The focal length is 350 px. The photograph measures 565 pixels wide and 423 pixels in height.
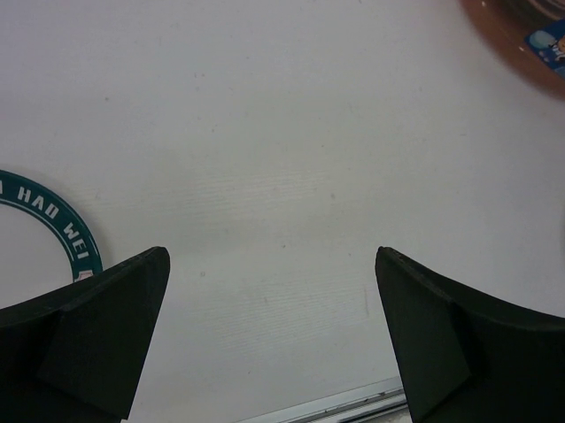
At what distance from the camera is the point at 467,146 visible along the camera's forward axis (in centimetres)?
43.1

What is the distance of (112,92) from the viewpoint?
324mm

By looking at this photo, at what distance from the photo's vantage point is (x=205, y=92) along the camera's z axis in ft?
1.140

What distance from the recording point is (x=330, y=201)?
37.4cm

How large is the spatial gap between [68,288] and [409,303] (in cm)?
10.2

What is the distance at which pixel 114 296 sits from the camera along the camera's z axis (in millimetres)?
103

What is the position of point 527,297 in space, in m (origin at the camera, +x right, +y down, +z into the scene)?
(0.316, 0.111, 0.437)

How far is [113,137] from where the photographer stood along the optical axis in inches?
12.60

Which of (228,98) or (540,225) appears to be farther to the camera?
(540,225)

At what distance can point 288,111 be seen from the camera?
0.370 m

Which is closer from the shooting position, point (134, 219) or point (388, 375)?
point (134, 219)

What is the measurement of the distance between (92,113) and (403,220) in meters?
0.339

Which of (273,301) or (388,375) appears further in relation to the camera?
(388,375)

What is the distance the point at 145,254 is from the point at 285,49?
1.036ft

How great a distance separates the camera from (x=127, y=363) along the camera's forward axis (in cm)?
11.2

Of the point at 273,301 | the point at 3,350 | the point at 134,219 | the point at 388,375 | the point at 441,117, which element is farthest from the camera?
the point at 441,117

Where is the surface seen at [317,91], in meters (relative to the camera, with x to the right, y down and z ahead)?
(0.039, -0.132, 0.382)

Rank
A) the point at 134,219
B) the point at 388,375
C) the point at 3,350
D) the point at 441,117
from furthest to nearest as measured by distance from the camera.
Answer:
1. the point at 441,117
2. the point at 388,375
3. the point at 134,219
4. the point at 3,350

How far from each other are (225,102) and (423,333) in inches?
12.15

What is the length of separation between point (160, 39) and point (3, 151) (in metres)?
0.173

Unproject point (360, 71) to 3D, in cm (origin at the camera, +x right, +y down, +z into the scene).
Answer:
(9.0, -16.1, 39.7)

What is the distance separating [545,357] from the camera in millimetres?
53
